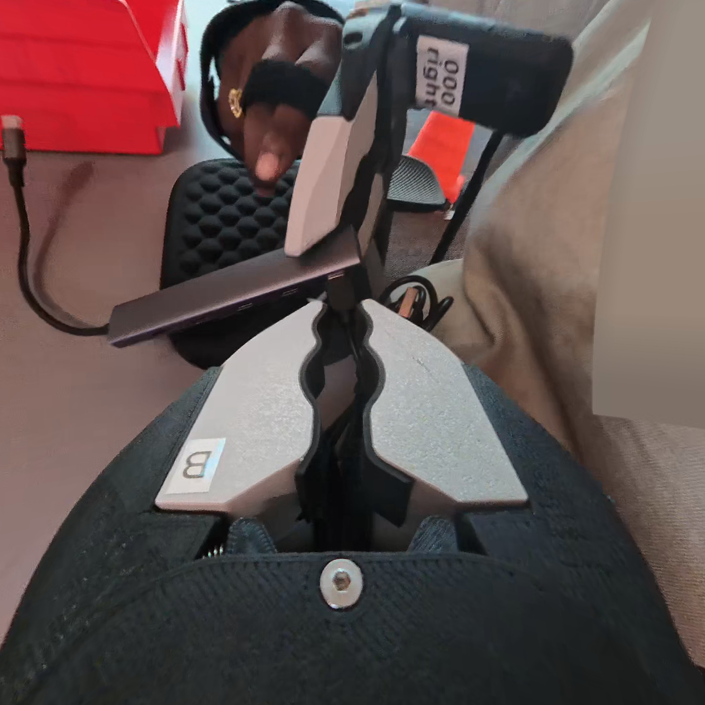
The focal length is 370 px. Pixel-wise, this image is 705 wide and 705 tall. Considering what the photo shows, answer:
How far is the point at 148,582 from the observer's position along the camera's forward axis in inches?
2.14

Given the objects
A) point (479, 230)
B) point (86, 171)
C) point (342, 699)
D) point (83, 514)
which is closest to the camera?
point (342, 699)

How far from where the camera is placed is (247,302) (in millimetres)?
143

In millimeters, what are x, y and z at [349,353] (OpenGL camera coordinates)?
(-2, 1, -217)

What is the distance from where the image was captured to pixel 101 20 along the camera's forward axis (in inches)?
7.75

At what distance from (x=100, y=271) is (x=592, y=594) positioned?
26.5 cm

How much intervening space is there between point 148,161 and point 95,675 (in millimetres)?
331

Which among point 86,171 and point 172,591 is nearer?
point 172,591

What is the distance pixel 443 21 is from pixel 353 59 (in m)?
0.082

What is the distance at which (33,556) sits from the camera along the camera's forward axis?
0.148 meters

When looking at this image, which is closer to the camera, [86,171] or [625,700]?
[625,700]

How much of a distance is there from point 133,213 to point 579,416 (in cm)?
29.8

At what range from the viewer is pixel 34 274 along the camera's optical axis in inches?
8.29

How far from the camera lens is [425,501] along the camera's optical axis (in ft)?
0.220

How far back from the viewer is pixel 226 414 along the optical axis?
8.1cm

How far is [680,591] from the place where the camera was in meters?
0.134

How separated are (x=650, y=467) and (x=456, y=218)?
2.632ft

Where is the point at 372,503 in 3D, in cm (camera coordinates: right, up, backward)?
(0.4, -3.0, -7.7)

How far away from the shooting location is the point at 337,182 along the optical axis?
0.140m

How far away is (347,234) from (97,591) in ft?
0.414

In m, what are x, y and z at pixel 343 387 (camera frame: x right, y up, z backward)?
(-0.005, -0.019, -0.210)

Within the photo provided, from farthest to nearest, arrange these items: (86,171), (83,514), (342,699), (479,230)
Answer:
(86,171) → (479,230) → (83,514) → (342,699)

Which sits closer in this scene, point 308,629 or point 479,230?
point 308,629
